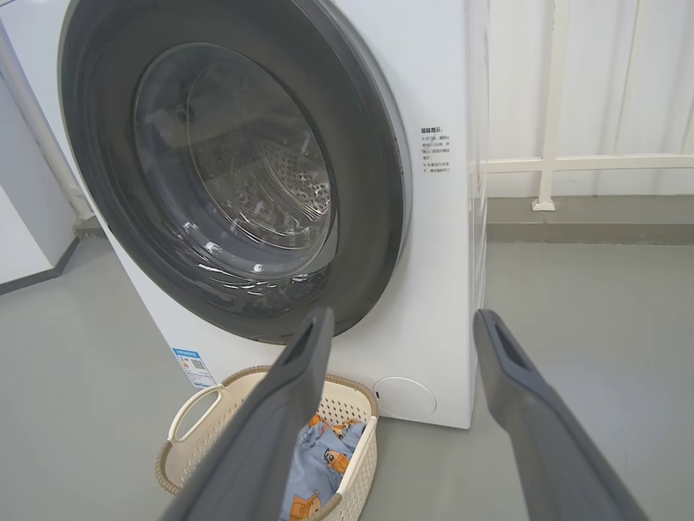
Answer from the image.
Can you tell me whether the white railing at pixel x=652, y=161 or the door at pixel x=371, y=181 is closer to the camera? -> door
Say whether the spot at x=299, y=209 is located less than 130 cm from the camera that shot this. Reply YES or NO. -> YES.
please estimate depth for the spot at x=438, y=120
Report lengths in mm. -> 344
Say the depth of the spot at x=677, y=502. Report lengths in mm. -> 411
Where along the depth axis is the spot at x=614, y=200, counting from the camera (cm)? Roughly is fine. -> 109
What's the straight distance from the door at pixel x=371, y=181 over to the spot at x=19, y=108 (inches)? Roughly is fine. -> 72
